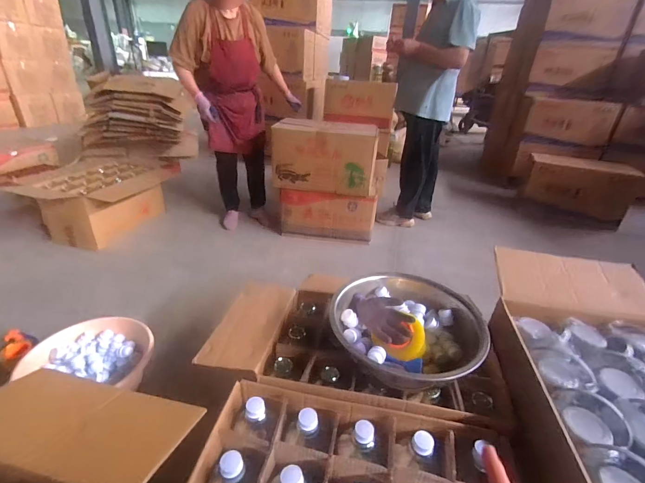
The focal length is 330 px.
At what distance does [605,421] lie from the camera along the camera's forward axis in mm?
674

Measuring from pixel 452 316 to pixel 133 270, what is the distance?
1.62m

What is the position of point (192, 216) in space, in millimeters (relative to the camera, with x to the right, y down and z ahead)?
(-891, -171, 2249)

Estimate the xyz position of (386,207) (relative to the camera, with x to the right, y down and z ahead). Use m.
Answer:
(0.491, -0.259, 2.520)

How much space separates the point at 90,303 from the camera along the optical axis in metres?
1.54

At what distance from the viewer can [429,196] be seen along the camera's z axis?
2552 mm

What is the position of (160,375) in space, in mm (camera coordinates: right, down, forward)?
(-587, 488, 1190)

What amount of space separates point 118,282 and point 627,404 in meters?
1.93

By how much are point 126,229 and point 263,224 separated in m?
0.83

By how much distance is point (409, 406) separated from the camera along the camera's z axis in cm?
74.2

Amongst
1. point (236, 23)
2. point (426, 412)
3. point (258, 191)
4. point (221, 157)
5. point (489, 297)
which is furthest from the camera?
point (258, 191)

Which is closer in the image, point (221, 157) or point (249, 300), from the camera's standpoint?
point (249, 300)

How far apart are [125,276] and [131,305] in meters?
0.23

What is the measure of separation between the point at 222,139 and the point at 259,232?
2.048 feet

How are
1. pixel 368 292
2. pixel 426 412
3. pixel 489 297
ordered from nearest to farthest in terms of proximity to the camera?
pixel 426 412 → pixel 368 292 → pixel 489 297

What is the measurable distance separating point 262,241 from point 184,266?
50.8 cm

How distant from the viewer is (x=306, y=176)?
76.47 inches

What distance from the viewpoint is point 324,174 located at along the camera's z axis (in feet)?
6.30

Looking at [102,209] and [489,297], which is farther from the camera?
[102,209]

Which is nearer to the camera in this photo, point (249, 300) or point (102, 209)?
point (249, 300)

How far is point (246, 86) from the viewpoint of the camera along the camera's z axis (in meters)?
1.89

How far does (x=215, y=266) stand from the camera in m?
1.76

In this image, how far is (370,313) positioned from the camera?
0.87m
